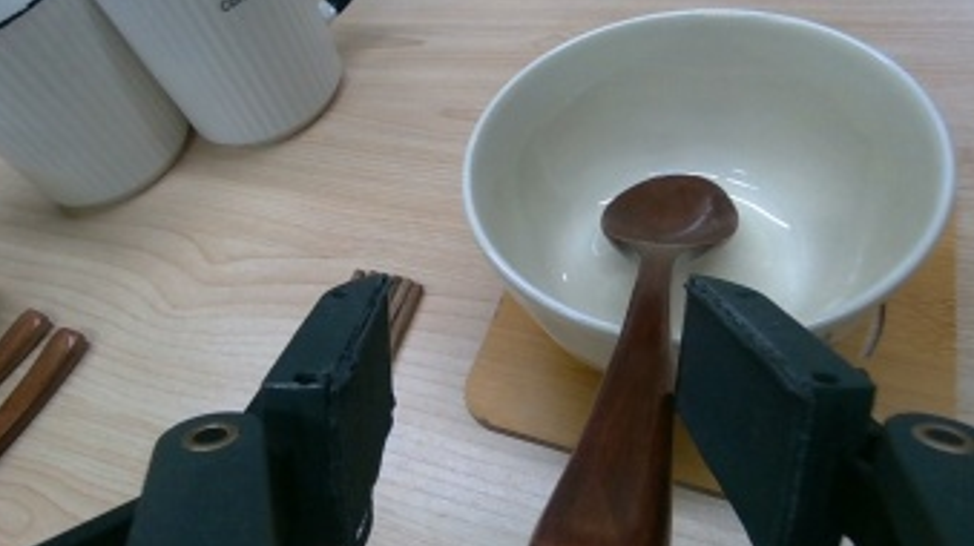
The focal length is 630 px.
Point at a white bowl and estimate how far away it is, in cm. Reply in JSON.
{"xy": [745, 99], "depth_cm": 20.1}
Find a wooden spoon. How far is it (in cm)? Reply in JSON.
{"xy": [693, 214], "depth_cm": 20.2}
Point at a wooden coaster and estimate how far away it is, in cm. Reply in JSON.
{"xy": [530, 389], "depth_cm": 20.4}
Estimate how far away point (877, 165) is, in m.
0.17
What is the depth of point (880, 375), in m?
0.18
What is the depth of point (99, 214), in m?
0.32
